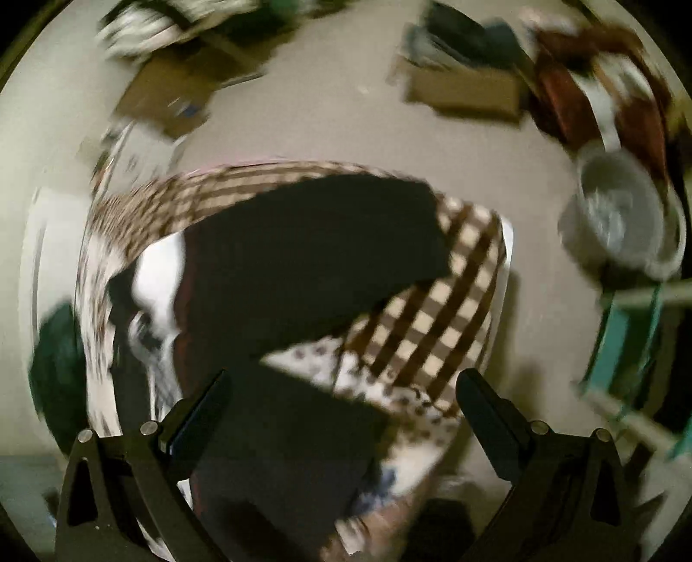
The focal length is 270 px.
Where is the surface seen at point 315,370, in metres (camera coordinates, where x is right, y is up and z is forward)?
(-0.023, -0.054, 0.181)

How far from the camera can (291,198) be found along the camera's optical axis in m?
0.200

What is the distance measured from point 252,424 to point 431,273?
174 millimetres

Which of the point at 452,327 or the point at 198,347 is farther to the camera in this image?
the point at 198,347

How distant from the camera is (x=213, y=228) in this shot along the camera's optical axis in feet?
0.738

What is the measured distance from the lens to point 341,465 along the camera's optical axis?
0.159 m

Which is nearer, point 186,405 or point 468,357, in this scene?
point 186,405

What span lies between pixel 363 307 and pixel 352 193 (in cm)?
8.0

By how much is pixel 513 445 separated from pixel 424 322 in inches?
4.09

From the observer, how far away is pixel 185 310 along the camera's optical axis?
225 millimetres

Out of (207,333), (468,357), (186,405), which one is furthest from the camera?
(207,333)

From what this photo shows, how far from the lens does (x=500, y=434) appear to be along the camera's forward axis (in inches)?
2.72

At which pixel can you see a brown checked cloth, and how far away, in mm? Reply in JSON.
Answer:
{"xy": [436, 328], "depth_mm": 158}

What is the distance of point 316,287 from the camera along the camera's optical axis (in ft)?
0.597

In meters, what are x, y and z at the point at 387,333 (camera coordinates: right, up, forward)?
(0.025, -0.026, 0.167)

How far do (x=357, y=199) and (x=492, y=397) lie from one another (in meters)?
0.150

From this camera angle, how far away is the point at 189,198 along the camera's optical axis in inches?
11.05

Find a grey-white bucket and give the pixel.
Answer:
(623, 219)

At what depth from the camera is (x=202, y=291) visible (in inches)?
8.60
